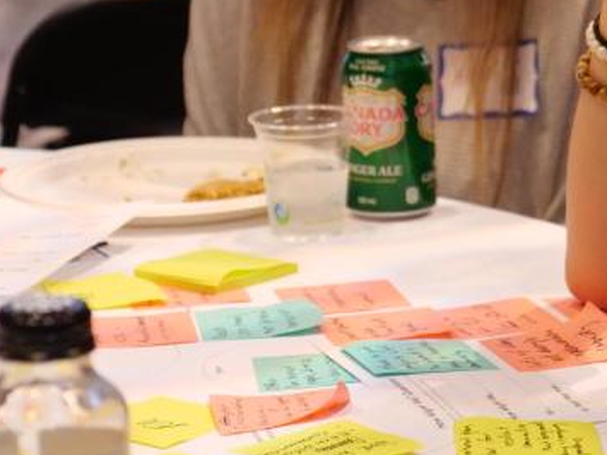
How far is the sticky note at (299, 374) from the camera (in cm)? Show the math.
Edge pixels: (255, 379), (351, 372)
Physical size ≈ 5.9 cm
Size in the image = sqrt((351 - 255)^2 + (379 - 372)^2) = 96 px
Focal length ≈ 3970 px
Distance from the camera = focal length * physical size / size in the image = 3970 * 5.9 / 96 = 244.0 cm
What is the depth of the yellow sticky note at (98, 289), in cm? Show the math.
Edge pixels: (43, 286), (167, 299)
Physical size ≈ 8.0 cm
Size in the image = sqrt((167 - 43)^2 + (299 - 286)^2) = 125 px
Distance from the camera = focal length * physical size / size in the image = 3970 * 8.0 / 125 = 254.1 cm
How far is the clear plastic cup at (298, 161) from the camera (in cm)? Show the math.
Edge pixels: (298, 105), (298, 233)
Physical size ≈ 8.6 cm
Size in the image = 233 - 105 = 128 px
Distance from the camera = focal length * physical size / size in the image = 3970 * 8.6 / 128 = 266.7 cm
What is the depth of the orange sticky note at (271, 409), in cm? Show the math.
Edge pixels: (211, 417), (349, 403)
Physical size ≈ 8.2 cm
Size in the image = sqrt((349 - 211)^2 + (417 - 403)^2) = 139 px
Distance from the camera = focal length * physical size / size in the image = 3970 * 8.2 / 139 = 234.2 cm
